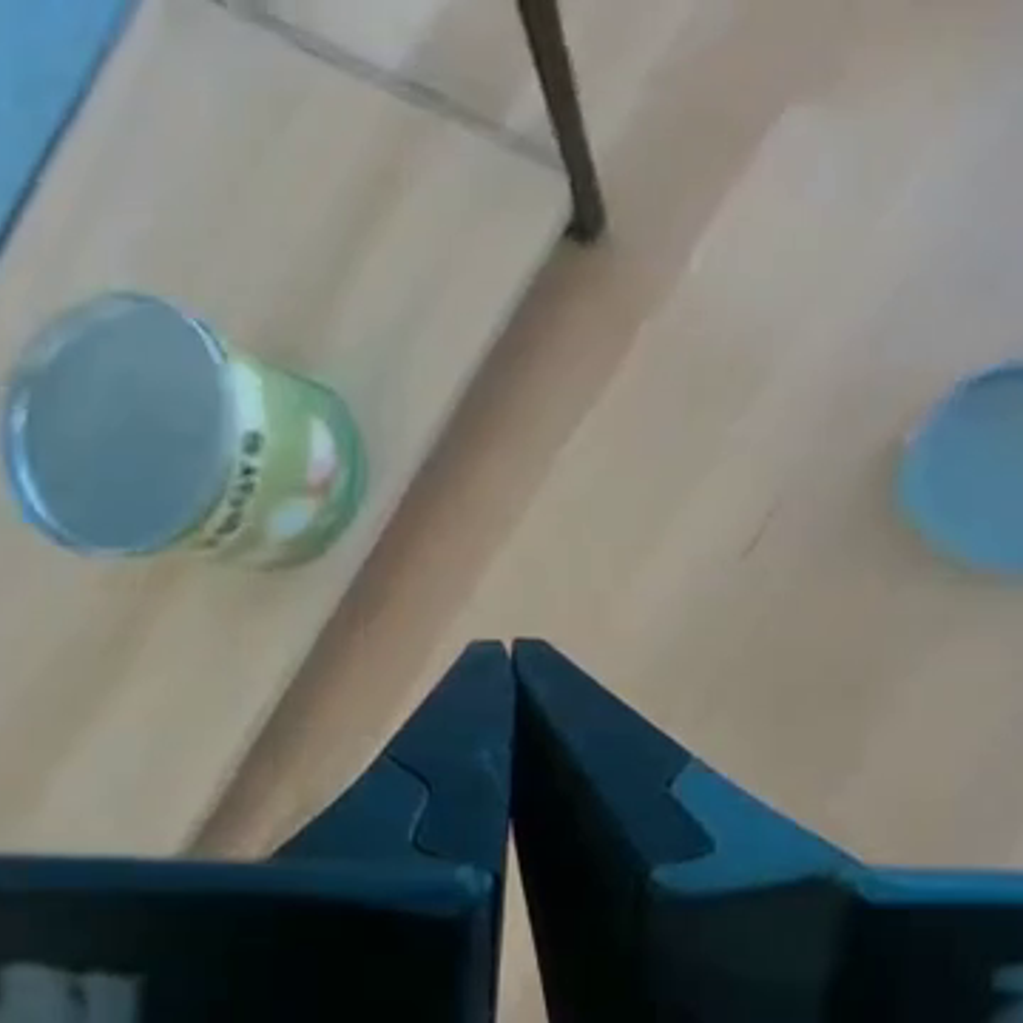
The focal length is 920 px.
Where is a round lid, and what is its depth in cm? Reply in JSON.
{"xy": [115, 399], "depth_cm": 24.9}
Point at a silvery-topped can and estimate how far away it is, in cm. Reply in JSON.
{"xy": [186, 450], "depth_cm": 24.2}
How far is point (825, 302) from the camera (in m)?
0.32
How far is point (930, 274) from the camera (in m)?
0.31
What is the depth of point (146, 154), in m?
0.35
